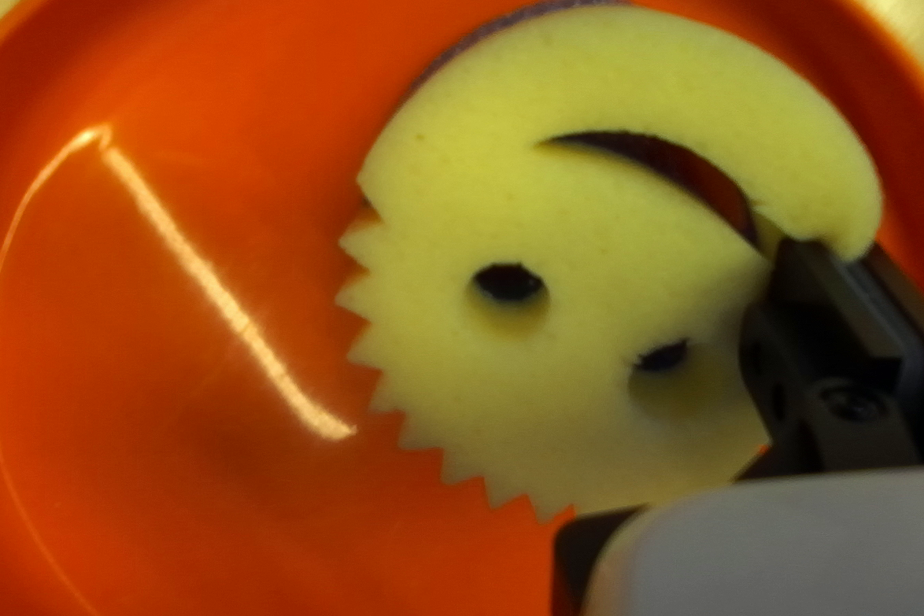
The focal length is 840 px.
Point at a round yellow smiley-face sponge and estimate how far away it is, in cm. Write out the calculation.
Pixel: (585, 223)
Edge pixels: (470, 479), (711, 26)
Size in pixels = √((711 − 470)² + (479 − 26)²) = 513 px
Real size ≈ 9.9 cm
Distance = focal length × real size ÷ size in pixels = 840 × 9.9 ÷ 513 = 16.2 cm
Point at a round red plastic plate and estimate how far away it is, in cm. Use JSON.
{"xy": [96, 334], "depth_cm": 18.9}
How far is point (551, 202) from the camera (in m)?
0.146
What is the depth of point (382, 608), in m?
0.225
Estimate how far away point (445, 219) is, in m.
0.150
